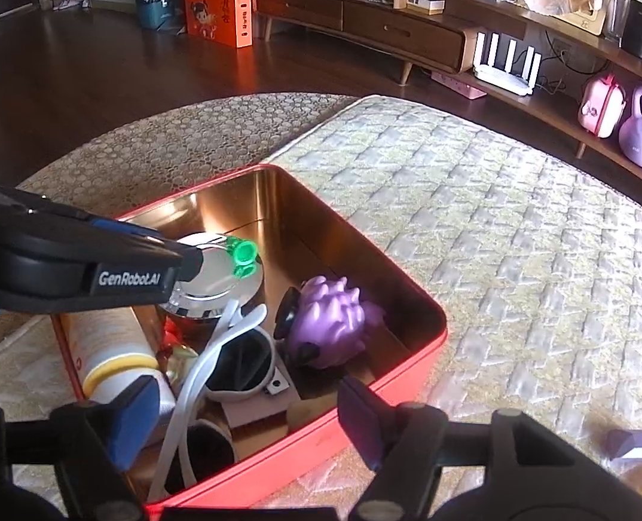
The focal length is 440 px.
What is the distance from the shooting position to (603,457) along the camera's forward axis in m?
0.229

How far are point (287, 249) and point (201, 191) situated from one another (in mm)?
77

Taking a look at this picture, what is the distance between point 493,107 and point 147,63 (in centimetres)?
165.8

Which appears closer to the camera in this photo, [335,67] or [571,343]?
[571,343]

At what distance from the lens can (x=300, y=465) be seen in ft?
0.664

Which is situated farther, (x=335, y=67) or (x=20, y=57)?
(x=20, y=57)

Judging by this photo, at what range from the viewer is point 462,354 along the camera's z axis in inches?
11.21

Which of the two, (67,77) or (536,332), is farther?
(67,77)

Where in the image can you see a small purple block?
(629, 441)

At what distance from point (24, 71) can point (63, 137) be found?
1194 mm

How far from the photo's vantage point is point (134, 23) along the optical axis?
2.582m

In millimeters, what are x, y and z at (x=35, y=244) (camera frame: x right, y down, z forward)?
(-62, -4, 83)

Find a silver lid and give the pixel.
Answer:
(210,271)

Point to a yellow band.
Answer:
(122,364)

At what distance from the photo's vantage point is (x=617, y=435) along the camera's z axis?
22.8 cm

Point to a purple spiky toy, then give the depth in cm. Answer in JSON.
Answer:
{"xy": [329, 319], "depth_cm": 23.3}

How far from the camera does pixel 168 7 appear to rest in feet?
7.631

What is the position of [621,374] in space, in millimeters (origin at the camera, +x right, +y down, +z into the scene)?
(235, 82, 277)

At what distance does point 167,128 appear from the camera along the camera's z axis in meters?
0.487

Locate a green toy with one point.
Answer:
(244, 253)

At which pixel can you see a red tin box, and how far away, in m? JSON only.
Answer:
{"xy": [431, 346], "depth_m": 0.214}

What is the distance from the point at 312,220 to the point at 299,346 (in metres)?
0.098

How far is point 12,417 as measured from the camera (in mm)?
218
